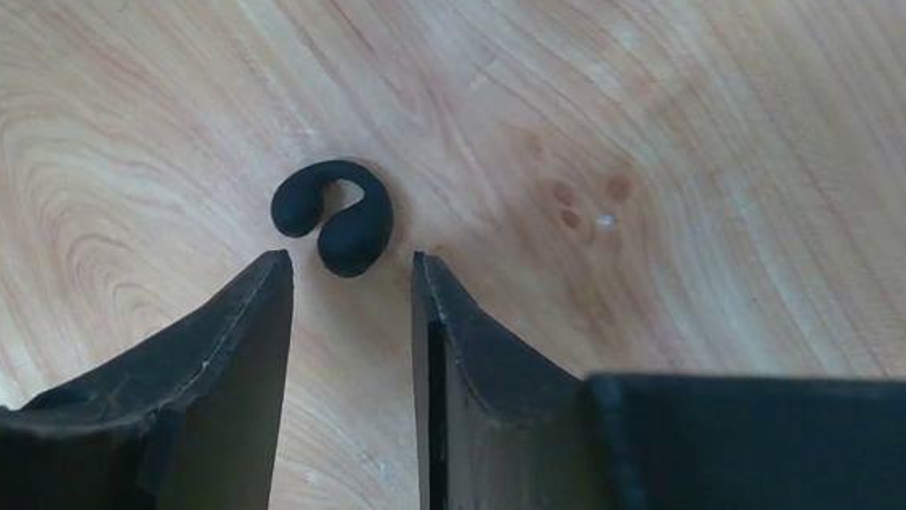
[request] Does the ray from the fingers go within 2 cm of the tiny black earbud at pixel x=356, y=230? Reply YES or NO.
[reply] YES
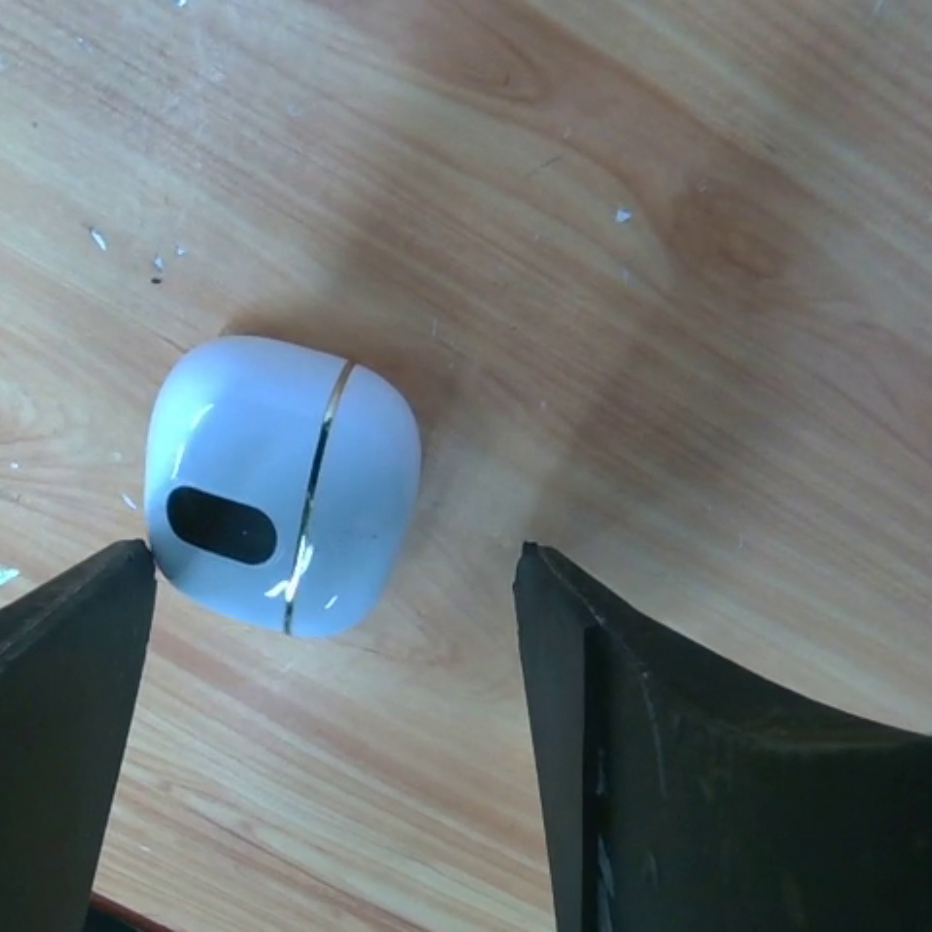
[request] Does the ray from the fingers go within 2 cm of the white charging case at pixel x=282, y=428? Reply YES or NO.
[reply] NO
